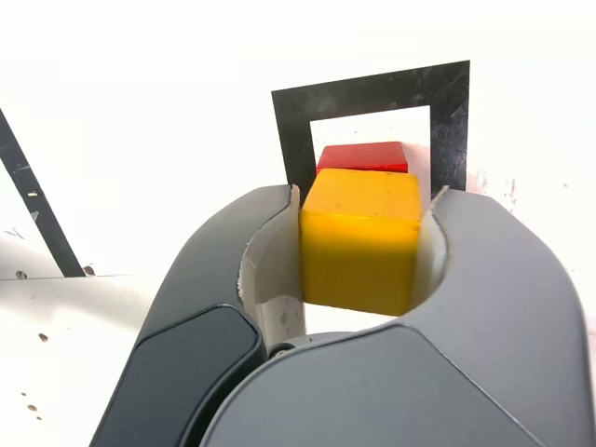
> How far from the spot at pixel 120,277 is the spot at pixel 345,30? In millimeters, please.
224 millimeters
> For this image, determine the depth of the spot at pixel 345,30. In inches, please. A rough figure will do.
7 inches
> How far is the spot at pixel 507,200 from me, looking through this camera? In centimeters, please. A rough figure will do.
19 centimeters
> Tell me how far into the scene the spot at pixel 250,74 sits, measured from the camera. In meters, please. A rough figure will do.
0.19 meters
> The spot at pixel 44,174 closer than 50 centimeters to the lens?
yes
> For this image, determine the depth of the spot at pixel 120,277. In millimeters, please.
268 millimeters
